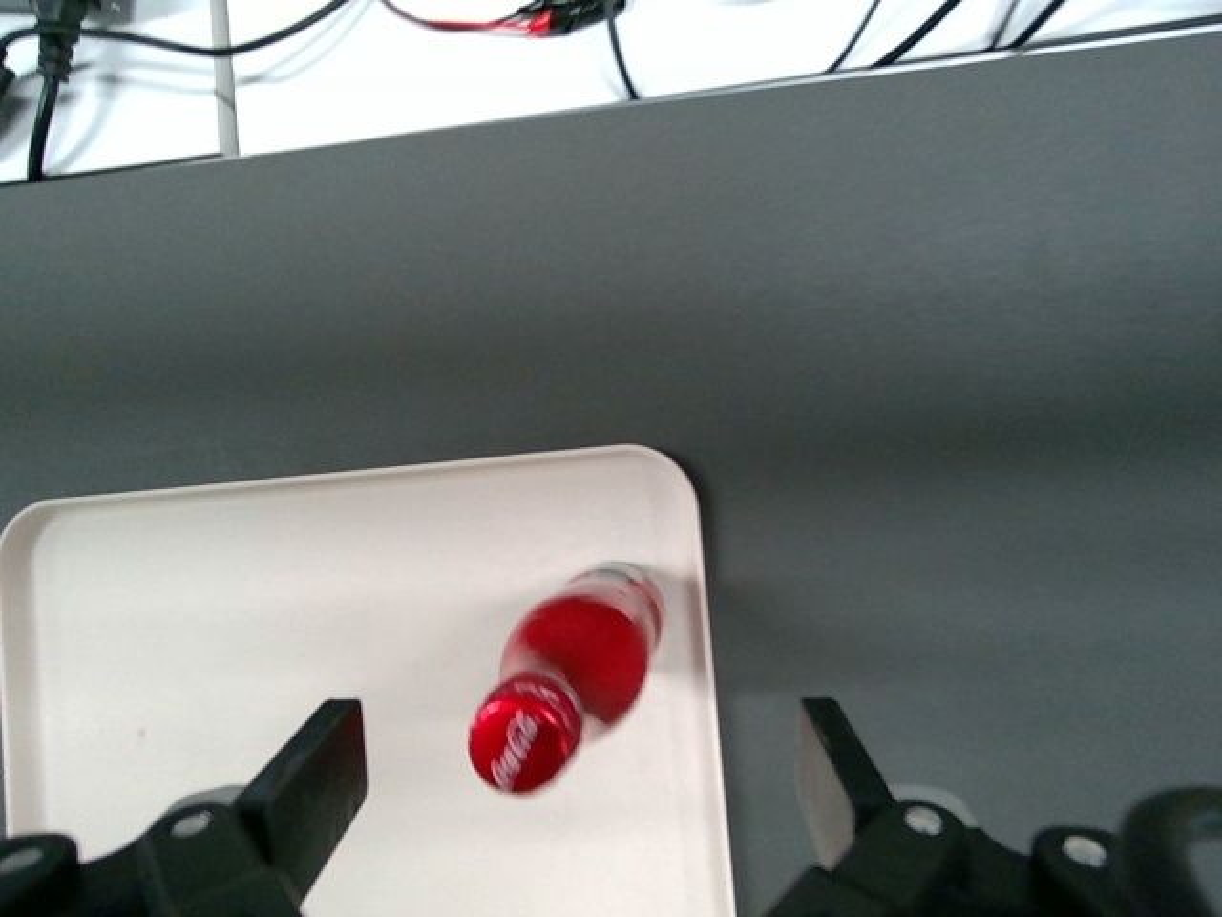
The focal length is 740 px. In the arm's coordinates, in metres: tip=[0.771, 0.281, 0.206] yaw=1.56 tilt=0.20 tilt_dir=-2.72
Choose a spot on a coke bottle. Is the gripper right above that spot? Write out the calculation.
Coke bottle: at (575, 669)
Spot straight below the gripper: (618, 628)
Offset right in the image ≈ -0.010 m
Offset up in the image ≈ -0.007 m
Image right, in the arm's axes = (cos(yaw), sin(yaw)) = (cos(1.56), sin(1.56)) = (0.011, 1.000)
Image up, in the arm's axes = (-sin(yaw), cos(yaw)) = (-1.000, 0.011)
Move = offset right × image right + offset up × image up = -0.010 × (0.011, 1.000) + (-0.007) × (-1.000, 0.011) = (0.007, -0.010) m
New position = tip + move = (0.771, 0.281) + (0.007, -0.010) = (0.778, 0.271) m
Length of the move = √(0.007² + (-0.010)²) = 0.012 m
Lined up (within 0.02 m)? 0.012 < 0.02, so yes
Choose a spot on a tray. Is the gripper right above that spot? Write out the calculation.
Tray: at (231, 633)
Spot straight below the gripper: (618, 628)
Offset right in the image ≈ -0.216 m
Offset up in the image ≈ -0.022 m
Image right, in the arm's axes = (cos(yaw), sin(yaw)) = (cos(1.56), sin(1.56)) = (0.011, 1.000)
Image up, in the arm's axes = (-sin(yaw), cos(yaw)) = (-1.000, 0.011)
Move = offset right × image right + offset up × image up = -0.216 × (0.011, 1.000) + (-0.022) × (-1.000, 0.011) = (0.020, -0.216) m
New position = tip + move = (0.771, 0.281) + (0.020, -0.216) = (0.791, 0.065) m
Length of the move = √(0.020² + (-0.216)²) = 0.217 m
Lined up (within 0.02 m)? 0.217 ≥ 0.02, so no
